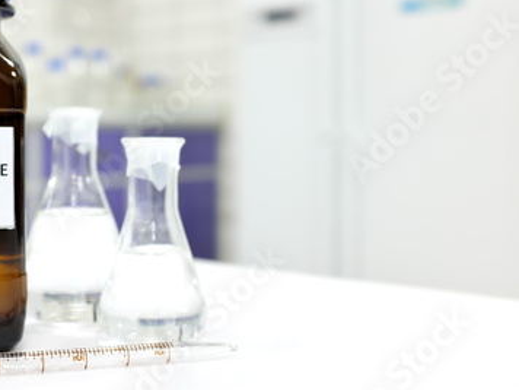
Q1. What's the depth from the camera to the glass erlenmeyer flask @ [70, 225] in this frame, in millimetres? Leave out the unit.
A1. 554

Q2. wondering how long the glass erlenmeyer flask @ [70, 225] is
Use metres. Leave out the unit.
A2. 0.109

